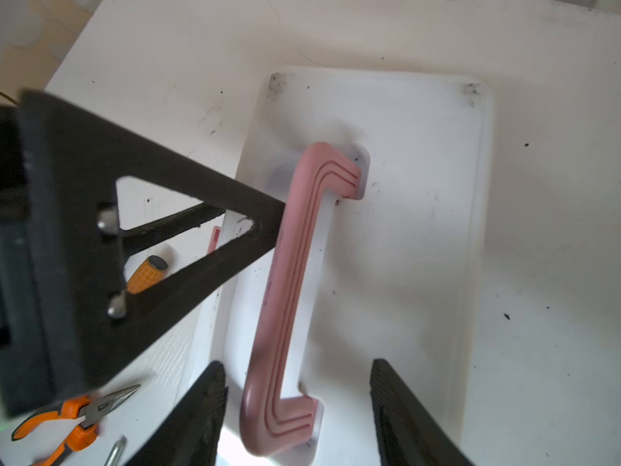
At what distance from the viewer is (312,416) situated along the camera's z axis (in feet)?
0.422

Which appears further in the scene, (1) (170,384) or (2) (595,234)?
(1) (170,384)

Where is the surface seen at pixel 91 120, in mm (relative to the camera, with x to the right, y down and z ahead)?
(-55, -26, 61)

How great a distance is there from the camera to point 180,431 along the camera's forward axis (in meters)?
0.068

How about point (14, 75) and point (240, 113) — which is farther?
point (14, 75)

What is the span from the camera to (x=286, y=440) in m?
0.111

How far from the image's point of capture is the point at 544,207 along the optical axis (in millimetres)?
244

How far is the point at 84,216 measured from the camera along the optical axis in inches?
2.39

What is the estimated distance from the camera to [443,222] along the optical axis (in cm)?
13.1

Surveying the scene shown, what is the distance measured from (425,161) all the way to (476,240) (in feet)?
0.142

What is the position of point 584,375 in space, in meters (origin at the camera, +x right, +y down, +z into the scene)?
(0.212, 0.104, 0.217)

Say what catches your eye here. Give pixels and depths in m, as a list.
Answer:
- pink handle [290,282]: 0.108 m

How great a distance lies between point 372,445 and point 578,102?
33.1 centimetres

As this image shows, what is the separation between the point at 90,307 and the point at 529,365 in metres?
0.294

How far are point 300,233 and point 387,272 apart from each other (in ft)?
0.173

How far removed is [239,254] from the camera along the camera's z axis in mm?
104

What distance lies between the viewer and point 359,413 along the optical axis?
5.10 inches

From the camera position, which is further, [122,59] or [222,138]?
[122,59]
